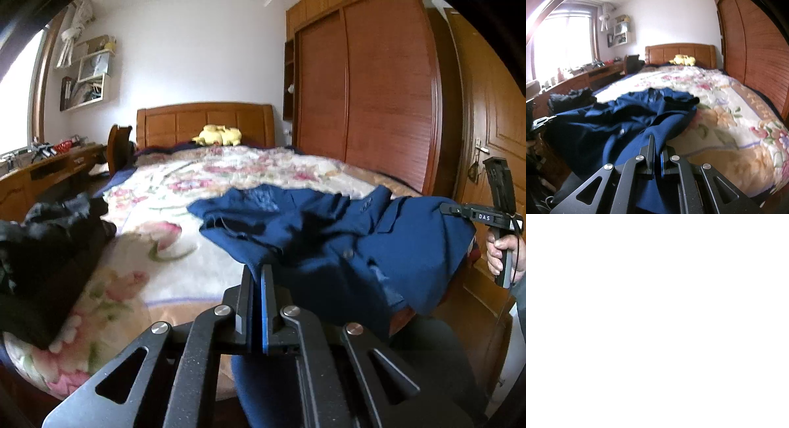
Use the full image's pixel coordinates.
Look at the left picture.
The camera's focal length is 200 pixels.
Prompt: Please determine how far apart the floral blanket at (184, 185) and the wooden headboard at (204, 122) are. Measure in m.
Response: 1.31

Prompt: What's nearer the camera in this picture, the wooden wardrobe at (368, 99) or the spot at pixel (207, 129)?
Response: wooden wardrobe at (368, 99)

Prompt: Looking at this photo, what's the depth of the spot at pixel (324, 57) in m?
Response: 1.19

Prompt: Please report the distance between the lens and the wooden headboard at (204, 122). Measure in m.
Response: 1.79

Prompt: How far is the spot at pixel (212, 69) from where the picture was taken in m?
Response: 1.63

Prompt: Is the separation between the yellow plush toy at (218, 135) and the camera under 1 metre? Reply YES or NO.
Response: NO

